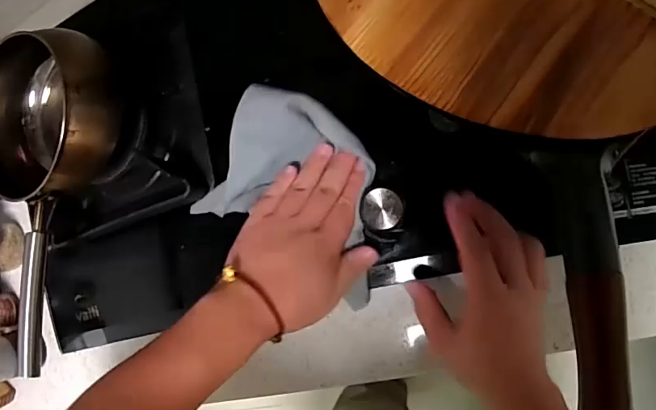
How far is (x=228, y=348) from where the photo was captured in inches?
14.14

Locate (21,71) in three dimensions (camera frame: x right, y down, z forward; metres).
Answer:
(-0.341, -0.177, 0.485)

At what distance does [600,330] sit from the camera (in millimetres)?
224

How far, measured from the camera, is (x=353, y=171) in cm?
44.9

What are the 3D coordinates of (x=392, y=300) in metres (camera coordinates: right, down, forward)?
(0.061, 0.089, 0.465)

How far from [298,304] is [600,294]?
23.9 cm

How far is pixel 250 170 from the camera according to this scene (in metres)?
0.465

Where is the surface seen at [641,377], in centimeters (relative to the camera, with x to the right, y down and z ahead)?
(96.4, 45.4, 123.7)

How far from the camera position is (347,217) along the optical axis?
428mm

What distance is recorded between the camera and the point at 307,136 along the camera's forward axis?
453 millimetres

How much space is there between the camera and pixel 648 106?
0.255 metres

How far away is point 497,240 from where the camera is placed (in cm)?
36.9

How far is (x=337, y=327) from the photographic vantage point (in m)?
0.468
